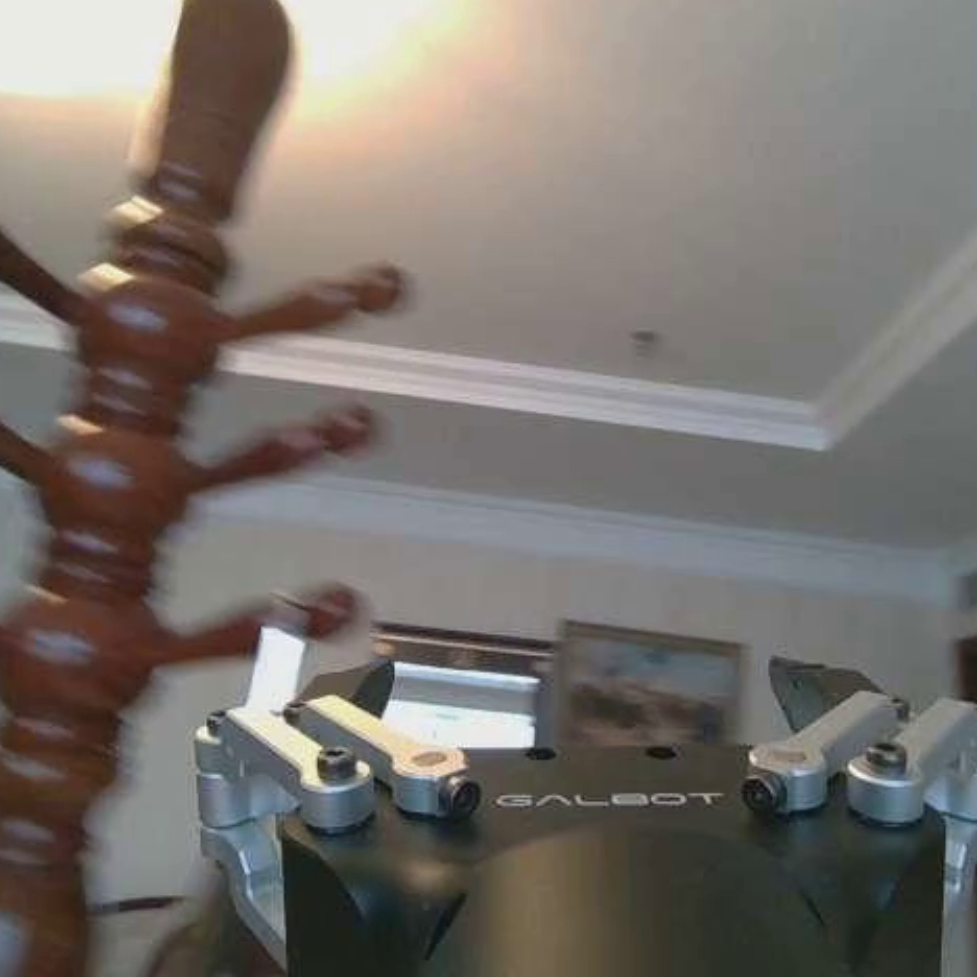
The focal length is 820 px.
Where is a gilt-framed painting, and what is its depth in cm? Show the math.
Position in the image: (644, 689)
Endpoints: (545, 681), (741, 690)
Size in the image = √((741 − 545)² + (690 − 681)²) = 196 px
True size ≈ 84.1 cm
Distance = focal length × true size ÷ size in the image = 820 × 84.1 ÷ 196 = 351.8 cm
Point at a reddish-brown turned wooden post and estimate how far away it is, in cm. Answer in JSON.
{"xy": [101, 497], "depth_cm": 41.1}
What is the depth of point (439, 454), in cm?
322.7
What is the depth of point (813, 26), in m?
1.472
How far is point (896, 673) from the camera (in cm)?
359.4
